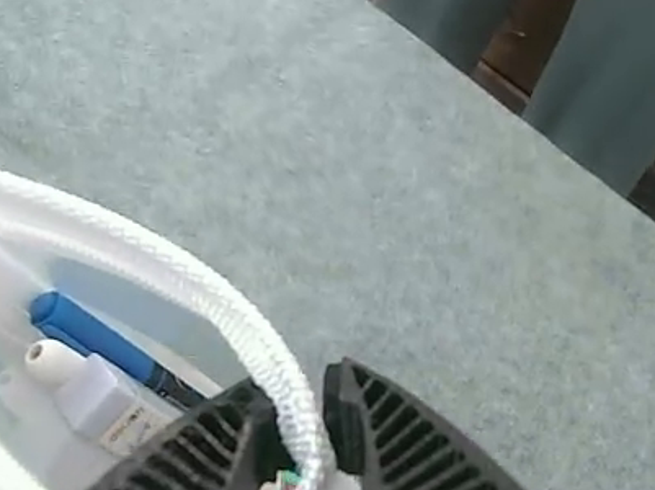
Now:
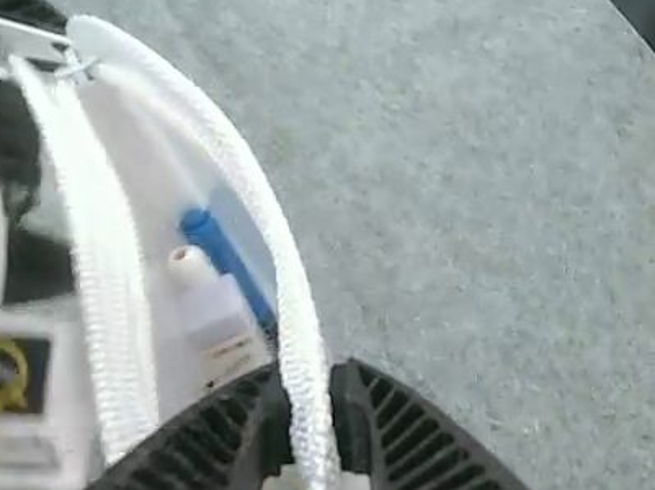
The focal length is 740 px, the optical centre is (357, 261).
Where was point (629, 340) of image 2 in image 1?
[470, 309]
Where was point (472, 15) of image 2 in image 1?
[263, 52]
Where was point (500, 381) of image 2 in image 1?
hidden
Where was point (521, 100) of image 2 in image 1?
[326, 118]
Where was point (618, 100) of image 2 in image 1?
[413, 100]
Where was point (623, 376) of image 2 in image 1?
[471, 343]
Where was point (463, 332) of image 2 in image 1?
[316, 340]
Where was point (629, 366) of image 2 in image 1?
[475, 333]
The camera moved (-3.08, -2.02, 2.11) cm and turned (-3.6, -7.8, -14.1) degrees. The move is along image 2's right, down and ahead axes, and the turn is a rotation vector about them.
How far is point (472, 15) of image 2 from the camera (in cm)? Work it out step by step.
Same point in image 1: (263, 52)
Lens distortion: small
Without the rotation = (263, 52) rotated by (3.6, 7.8, 14.1) degrees = (423, -3)
Disparity in x = 423 - 472 = -49 px
Pixels from centre = 423 - 357 = 66 px
Depth = (focal length * move right - pixels from centre * move ahead) / disparity = (740 * (-3.08) - 66 * 2.11) / (-49) = (-2279.2 - 139.26) / (-49) = -2418.46 / (-49) = 49.4 cm
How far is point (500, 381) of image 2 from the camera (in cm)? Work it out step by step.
Same point in image 1: hidden, so can't triangulate
Depth ~ 40.1 cm
